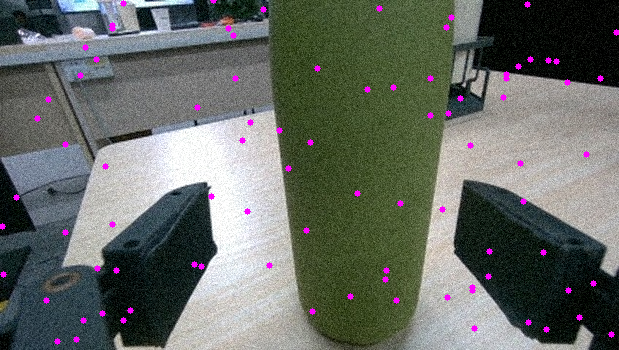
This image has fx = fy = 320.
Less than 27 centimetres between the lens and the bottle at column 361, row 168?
Yes.
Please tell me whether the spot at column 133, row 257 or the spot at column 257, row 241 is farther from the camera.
The spot at column 257, row 241.
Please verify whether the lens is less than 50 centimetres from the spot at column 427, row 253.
Yes.
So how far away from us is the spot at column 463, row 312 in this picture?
18.4 centimetres.
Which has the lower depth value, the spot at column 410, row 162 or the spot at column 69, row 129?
The spot at column 410, row 162.
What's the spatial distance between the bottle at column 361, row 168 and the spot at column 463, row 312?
12.7 centimetres.
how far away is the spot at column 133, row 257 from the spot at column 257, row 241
19.6 centimetres.
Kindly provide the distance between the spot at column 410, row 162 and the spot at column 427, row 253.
13.4 centimetres.
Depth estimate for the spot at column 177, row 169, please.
39.2 centimetres.
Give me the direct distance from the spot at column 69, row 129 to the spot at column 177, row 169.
135.0 centimetres.
